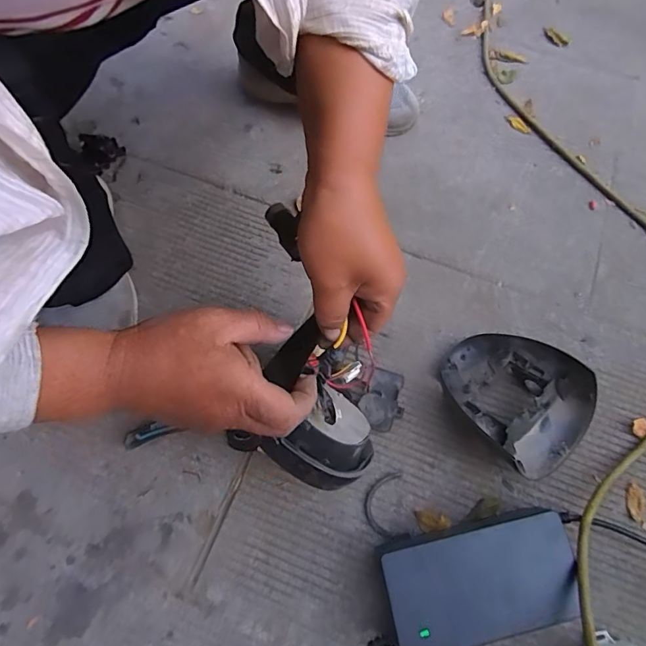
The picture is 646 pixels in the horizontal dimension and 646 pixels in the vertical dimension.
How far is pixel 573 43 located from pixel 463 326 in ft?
1.658

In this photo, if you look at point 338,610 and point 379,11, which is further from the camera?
point 338,610

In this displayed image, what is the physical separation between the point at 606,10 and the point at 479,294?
1.877 feet

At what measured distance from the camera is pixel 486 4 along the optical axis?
67.7cm

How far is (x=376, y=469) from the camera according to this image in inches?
17.63

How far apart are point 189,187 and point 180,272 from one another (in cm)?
11.9

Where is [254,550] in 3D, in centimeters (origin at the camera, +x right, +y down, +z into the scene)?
(-6.1, 20.5, 43.2)

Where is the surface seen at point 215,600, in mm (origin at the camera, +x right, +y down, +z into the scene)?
(-93, 241, 420)

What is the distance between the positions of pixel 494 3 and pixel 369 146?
61.6 centimetres

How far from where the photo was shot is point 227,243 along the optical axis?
21.27 inches

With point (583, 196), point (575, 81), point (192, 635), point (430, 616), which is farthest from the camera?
point (575, 81)

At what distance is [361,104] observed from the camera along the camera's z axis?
0.260 meters

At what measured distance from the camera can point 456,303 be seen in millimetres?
505

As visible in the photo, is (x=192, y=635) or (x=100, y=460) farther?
(x=100, y=460)

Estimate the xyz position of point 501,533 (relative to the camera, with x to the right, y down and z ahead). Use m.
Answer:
(0.146, 0.171, 0.374)

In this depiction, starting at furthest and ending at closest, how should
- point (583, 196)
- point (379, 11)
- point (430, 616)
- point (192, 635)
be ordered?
point (583, 196)
point (192, 635)
point (430, 616)
point (379, 11)

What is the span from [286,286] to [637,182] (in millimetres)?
471

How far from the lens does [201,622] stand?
1.360 feet

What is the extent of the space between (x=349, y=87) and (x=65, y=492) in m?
0.440

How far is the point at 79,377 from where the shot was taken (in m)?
0.280

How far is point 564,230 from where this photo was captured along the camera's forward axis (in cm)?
53.2

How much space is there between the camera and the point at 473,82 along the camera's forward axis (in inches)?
24.63
